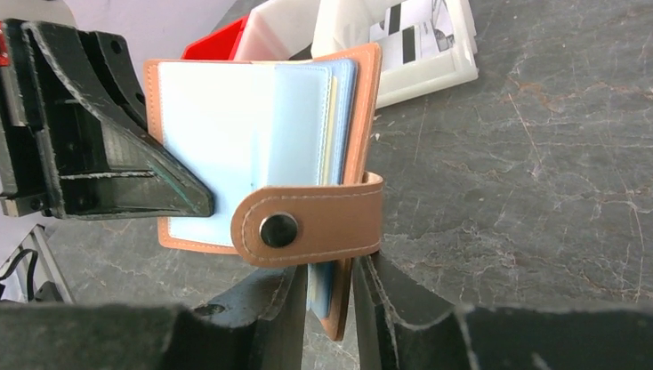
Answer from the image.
- the surface at (356, 244)/the surface at (36, 123) closer to camera: The surface at (356, 244).
- lens-to-surface at (482, 191) distance: 275mm.
- the surface at (272, 250) camera distance: 95mm.
- the surface at (232, 356) camera depth: 48mm.
- the surface at (423, 266) depth value: 269mm.
- measured depth of the surface at (237, 16): 714mm.
